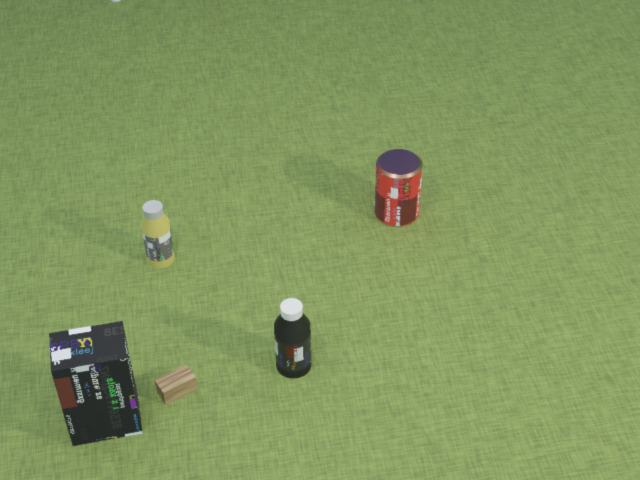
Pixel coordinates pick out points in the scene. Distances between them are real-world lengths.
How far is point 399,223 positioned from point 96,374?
0.60 meters

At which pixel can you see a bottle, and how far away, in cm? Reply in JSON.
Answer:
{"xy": [157, 235], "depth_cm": 159.3}

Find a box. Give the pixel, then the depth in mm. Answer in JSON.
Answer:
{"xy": [95, 383], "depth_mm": 1319}

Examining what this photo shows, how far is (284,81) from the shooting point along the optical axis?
6.601 feet

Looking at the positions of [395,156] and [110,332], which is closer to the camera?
[110,332]

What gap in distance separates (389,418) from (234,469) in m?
0.22

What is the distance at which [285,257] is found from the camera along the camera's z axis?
165.5 cm

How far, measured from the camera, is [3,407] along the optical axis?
144.3 centimetres

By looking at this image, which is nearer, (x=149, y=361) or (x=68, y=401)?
(x=68, y=401)

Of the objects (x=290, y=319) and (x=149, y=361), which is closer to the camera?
(x=290, y=319)

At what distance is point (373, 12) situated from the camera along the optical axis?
219.4 cm

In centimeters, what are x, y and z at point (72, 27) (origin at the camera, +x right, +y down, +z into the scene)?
(-51.5, -44.2, 216.3)

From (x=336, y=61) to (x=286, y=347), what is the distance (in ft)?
2.65

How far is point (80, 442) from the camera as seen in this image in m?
1.39

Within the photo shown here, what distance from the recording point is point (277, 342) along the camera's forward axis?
56.60 inches

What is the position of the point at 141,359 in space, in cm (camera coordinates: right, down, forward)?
(-25.8, 17.3, 150.4)

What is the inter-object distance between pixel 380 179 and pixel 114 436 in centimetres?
57.7

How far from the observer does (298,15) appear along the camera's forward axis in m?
2.19

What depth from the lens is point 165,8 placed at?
221.4cm
